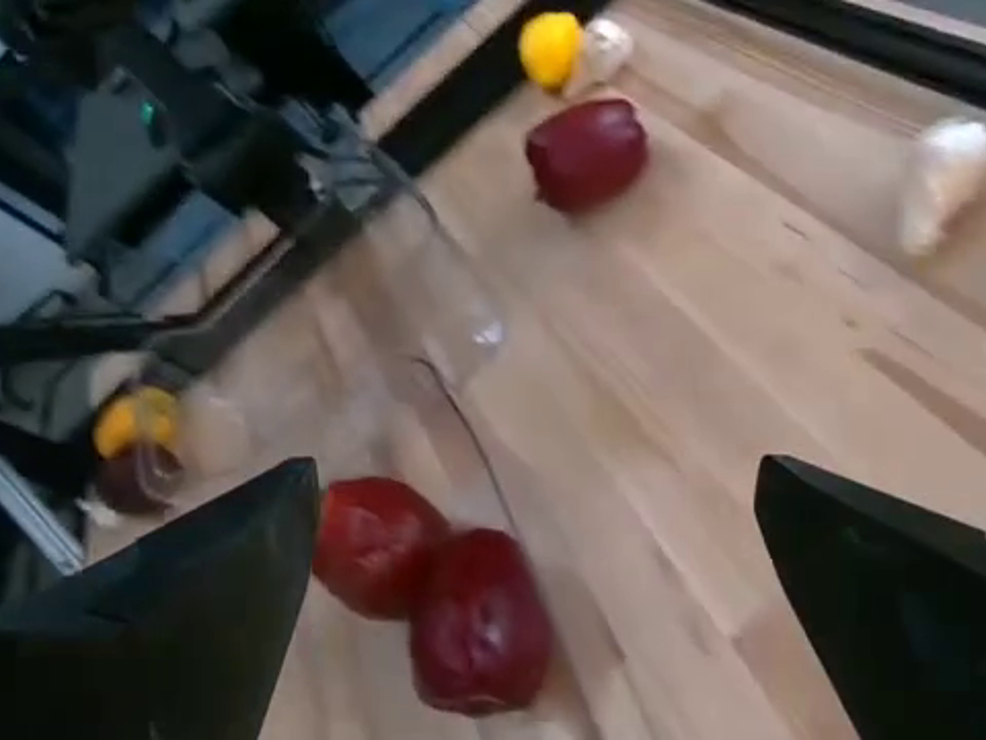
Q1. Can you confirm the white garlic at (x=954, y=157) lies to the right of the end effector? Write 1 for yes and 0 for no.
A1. 1

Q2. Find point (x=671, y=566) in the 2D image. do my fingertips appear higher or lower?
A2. higher

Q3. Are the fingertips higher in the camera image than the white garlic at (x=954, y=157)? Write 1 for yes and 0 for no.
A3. 0

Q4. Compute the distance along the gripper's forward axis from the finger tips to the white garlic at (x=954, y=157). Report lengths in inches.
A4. 9.1

